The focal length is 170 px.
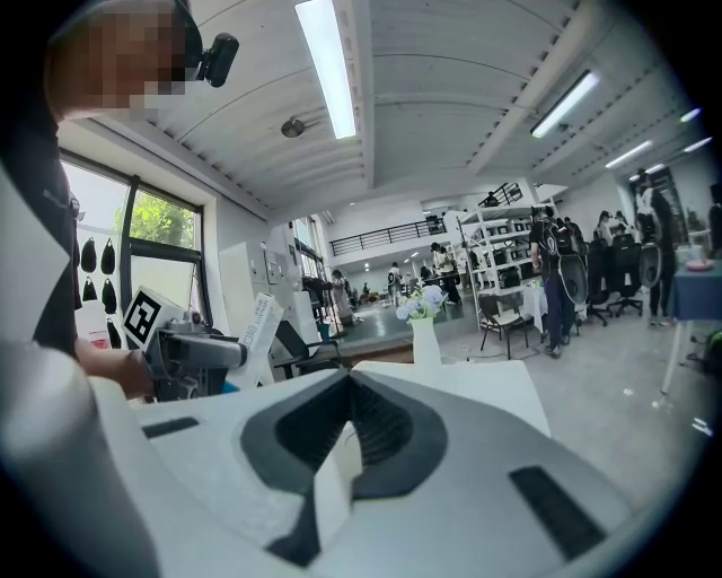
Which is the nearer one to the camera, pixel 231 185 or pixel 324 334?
pixel 231 185

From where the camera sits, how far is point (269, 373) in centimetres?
137.8

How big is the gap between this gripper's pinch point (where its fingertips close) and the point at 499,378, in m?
0.578

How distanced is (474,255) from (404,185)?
1.571m

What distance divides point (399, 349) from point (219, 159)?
10.298ft

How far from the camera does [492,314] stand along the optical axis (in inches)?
69.46

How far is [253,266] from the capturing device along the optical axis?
150.5cm

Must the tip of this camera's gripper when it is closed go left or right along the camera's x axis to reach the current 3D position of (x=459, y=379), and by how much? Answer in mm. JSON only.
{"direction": "right", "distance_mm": 343}

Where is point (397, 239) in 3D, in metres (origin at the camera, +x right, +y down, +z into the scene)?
(0.839, -1.011, 3.438)

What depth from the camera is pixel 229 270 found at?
1.444 meters

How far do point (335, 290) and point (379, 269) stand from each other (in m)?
1.017

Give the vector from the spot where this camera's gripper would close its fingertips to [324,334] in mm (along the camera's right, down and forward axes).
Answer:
(-589, 783, 2841)

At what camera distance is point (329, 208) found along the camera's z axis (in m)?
2.545

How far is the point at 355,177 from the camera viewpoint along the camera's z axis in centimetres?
233.3

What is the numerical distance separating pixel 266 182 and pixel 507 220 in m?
3.521

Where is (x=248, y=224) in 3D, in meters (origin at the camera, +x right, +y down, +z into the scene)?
(-1.532, -0.901, 2.073)

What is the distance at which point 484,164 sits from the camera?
1860 millimetres

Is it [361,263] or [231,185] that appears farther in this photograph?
[361,263]

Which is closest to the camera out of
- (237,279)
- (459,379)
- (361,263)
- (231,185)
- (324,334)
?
(459,379)

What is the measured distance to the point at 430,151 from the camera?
1.883m

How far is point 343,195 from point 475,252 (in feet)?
7.541

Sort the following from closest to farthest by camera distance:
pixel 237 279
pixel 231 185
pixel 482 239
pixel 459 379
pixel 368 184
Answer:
pixel 459 379 < pixel 237 279 < pixel 231 185 < pixel 482 239 < pixel 368 184

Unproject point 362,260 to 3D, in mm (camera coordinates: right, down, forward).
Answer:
(105, -584, 3526)

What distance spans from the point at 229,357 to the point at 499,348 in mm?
2443

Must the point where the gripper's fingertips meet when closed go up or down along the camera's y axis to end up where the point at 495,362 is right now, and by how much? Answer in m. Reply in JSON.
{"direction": "down", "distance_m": 0.215}

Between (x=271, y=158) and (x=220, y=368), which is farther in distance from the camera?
(x=271, y=158)

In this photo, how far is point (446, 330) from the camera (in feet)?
8.542
